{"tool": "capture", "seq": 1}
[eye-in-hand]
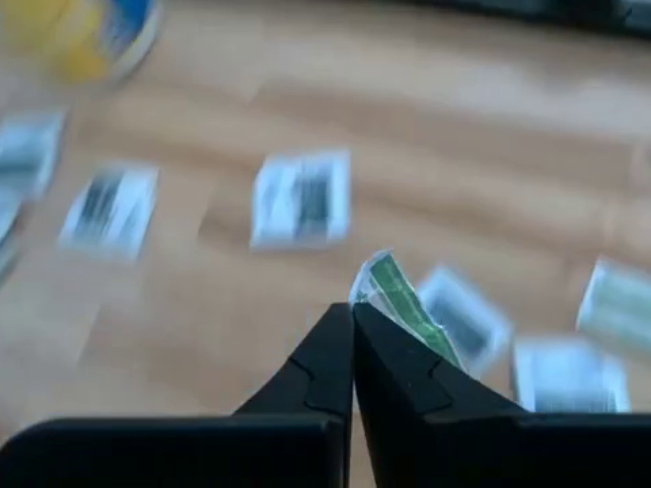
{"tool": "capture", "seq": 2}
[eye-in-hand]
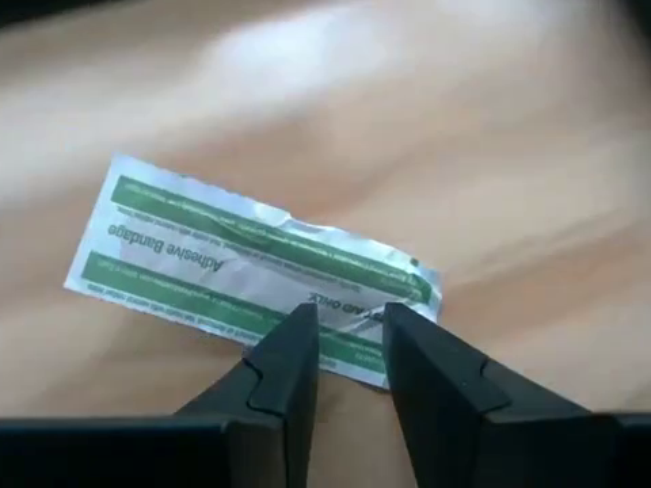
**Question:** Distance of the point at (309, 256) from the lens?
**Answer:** ~124mm

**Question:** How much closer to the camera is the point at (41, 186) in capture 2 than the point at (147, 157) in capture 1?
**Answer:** 156mm

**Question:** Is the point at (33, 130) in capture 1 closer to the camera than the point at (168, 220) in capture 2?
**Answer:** no

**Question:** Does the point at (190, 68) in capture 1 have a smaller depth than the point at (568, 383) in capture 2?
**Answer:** no

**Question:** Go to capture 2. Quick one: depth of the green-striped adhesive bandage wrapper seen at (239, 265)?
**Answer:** ~124mm

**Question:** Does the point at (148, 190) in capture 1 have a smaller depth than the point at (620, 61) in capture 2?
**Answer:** no

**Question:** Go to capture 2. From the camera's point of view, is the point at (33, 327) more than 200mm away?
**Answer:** no

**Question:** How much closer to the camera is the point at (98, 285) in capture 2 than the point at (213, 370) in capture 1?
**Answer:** 132mm

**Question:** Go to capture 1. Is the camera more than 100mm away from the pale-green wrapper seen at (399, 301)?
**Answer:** yes

